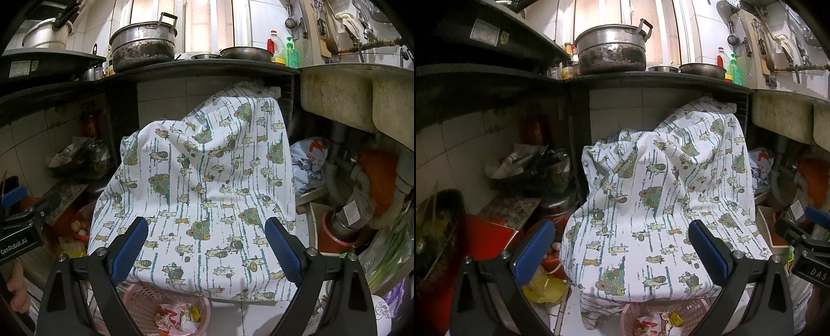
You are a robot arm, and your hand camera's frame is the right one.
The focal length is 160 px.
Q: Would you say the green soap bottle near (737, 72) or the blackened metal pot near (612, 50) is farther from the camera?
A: green soap bottle
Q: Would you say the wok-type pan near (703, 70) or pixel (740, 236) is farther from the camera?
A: wok-type pan near (703, 70)
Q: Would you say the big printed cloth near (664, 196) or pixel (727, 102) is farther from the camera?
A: pixel (727, 102)
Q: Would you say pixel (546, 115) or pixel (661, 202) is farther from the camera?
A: pixel (546, 115)
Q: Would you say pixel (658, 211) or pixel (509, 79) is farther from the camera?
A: pixel (658, 211)
